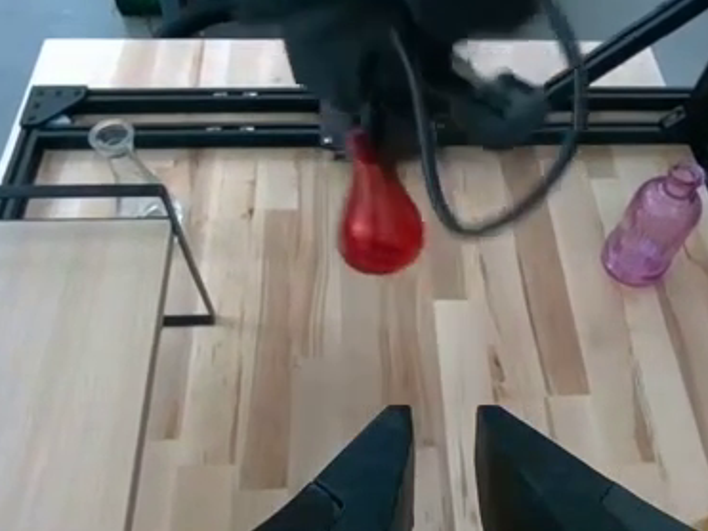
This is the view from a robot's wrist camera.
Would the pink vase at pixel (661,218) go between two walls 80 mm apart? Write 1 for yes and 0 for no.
1
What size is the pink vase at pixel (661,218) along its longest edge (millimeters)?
130
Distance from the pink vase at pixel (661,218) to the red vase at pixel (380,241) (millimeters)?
267
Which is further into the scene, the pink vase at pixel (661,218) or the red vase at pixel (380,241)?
pink vase
